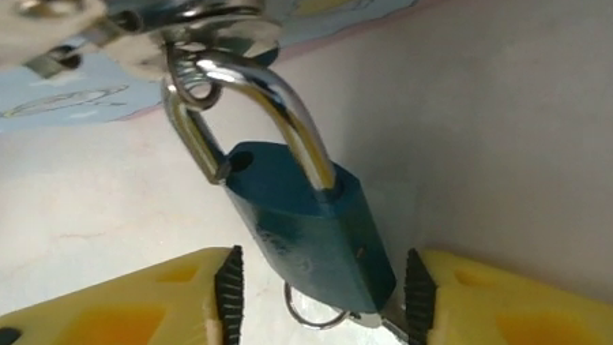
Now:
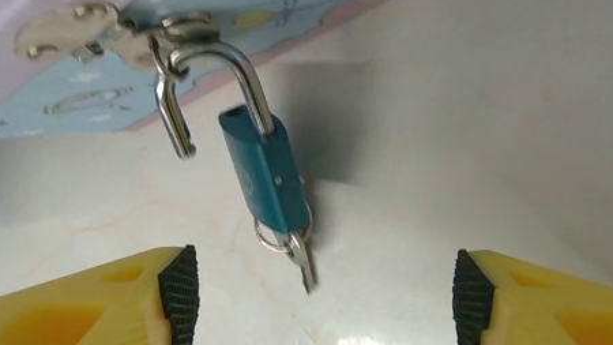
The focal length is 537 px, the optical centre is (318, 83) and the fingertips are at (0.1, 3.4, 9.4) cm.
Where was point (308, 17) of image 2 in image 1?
out of view
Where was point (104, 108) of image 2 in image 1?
[87, 106]
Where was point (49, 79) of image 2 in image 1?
out of view
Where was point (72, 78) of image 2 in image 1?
[34, 83]
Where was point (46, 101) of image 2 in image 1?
out of view
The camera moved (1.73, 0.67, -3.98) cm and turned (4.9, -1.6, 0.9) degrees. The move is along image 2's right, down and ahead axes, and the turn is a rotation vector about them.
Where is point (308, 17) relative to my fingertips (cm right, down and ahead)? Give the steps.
Match in image 1: out of view, so can't triangulate
Depth by eye ≈ 12.1 cm
Right of the camera = (x - centre x) · depth / focal length = (308 - 318) · 12.1 / 537 = -0.2 cm
Down from the camera = (y - centre y) · depth / focal length = (17 - 83) · 12.1 / 537 = -1.5 cm
Offset = (right, down, depth) - fingertips = (-0.2, -1.5, 12.1) - (0.1, 3.4, 9.4) = (-0.3, -4.9, 2.7) cm
Between the fingers? no
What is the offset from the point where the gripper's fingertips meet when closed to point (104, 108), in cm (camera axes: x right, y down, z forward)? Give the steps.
Match in image 1: (87, 106)
Lens distortion: small
Corrected for the turn = (87, 106) rotated by (-4.9, 1.6, -0.9) degrees = (104, 155)
Shift in y = 155 - 108 = 47 px
Pixels from centre = 155 - 83 = 72 px
Depth = (focal length · move down - pixels from centre · move ahead) / shift = (537 · 0.67 - 72 · (-3.98)) / 47 = (359.79 - (-286.56)) / 47 = 646.35 / 47 = 13.8 cm
Right of the camera = (x - centre x) · depth / focal length = (104 - 318) · 13.8 / 537 = -5.5 cm
Down from the camera = (y - centre y) · depth / focal length = (108 - 83) · 13.8 / 537 = 0.6 cm
Offset = (right, down, depth) - fingertips = (-5.5, 0.6, 13.8) - (0.1, 3.4, 9.4) = (-5.6, -2.8, 4.4) cm
Between the fingers? no
